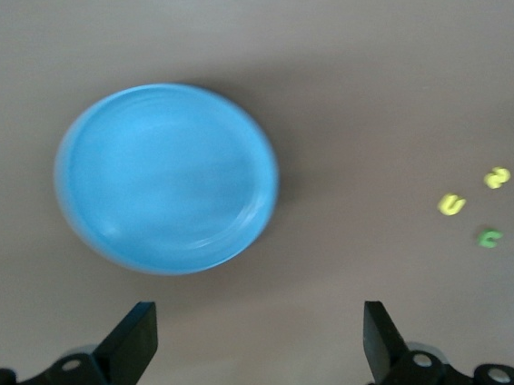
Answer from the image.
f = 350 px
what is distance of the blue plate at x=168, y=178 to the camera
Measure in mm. 352 mm.
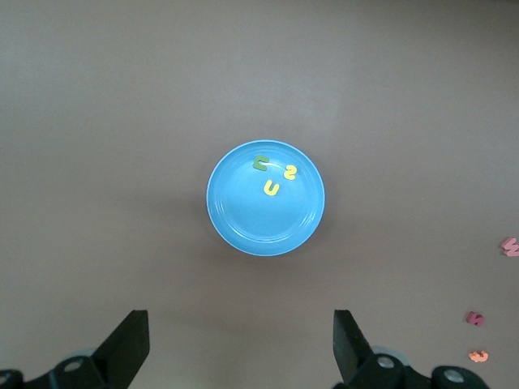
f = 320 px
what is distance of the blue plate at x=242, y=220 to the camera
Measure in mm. 551 mm.
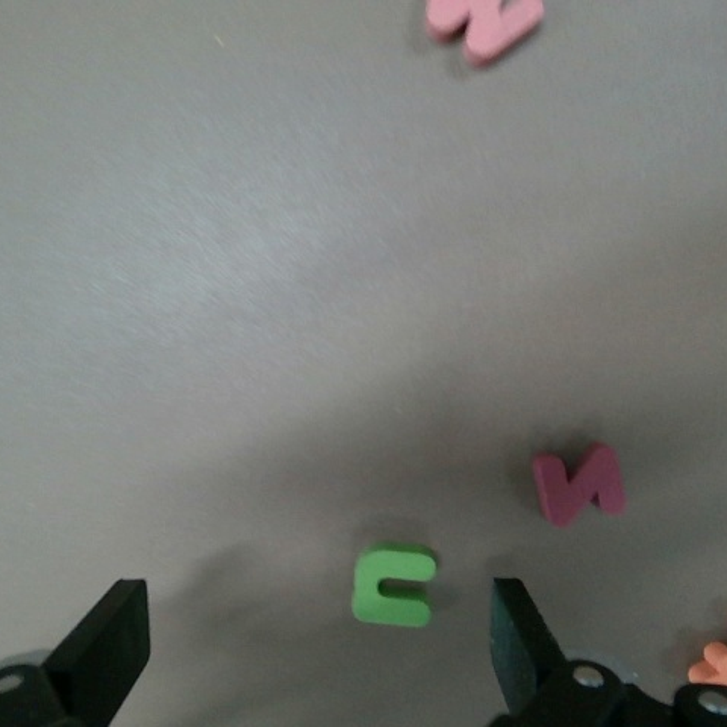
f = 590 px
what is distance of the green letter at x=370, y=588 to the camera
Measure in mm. 181 mm.
